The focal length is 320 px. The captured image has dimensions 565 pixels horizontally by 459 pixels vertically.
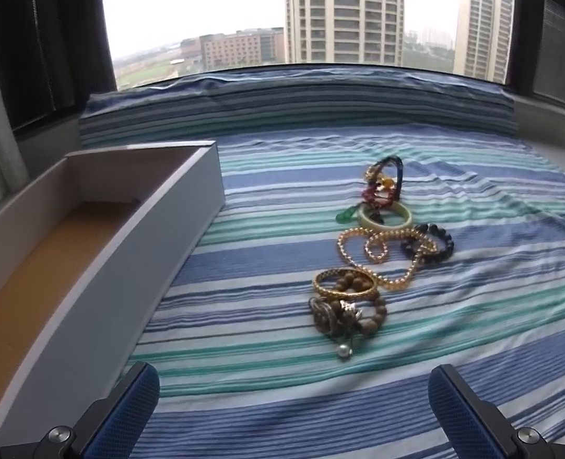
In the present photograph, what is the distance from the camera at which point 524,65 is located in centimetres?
79.4

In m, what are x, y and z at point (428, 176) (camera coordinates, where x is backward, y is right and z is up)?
(-0.540, 0.263, 0.102)

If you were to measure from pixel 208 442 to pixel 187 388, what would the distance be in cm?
5.6

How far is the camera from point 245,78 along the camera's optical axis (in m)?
0.716

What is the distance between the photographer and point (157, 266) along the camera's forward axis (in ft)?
1.069

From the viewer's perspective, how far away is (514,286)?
1.060ft

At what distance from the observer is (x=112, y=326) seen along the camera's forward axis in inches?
9.98

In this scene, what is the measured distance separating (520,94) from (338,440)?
1.183 meters

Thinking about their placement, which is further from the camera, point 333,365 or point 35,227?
point 35,227

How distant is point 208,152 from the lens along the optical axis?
0.413m

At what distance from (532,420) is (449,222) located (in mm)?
303

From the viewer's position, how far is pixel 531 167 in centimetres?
60.9

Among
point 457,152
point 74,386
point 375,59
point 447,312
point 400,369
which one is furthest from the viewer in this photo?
point 375,59

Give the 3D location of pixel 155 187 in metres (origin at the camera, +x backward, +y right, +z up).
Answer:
(-0.482, -0.199, 0.070)

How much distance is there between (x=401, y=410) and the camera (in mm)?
223

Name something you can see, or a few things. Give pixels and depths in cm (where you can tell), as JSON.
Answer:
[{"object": "gold bangle", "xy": [344, 284]}, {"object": "striped bolster", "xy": [295, 101], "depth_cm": 73.0}, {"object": "gold bead necklace", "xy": [378, 250]}, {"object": "pale jade bangle", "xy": [386, 216]}, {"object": "dark bead bracelet", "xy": [438, 242]}, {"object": "long white box", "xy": [49, 263], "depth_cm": 40.0}]

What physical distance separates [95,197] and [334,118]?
0.561 meters

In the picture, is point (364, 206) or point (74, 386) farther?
point (364, 206)
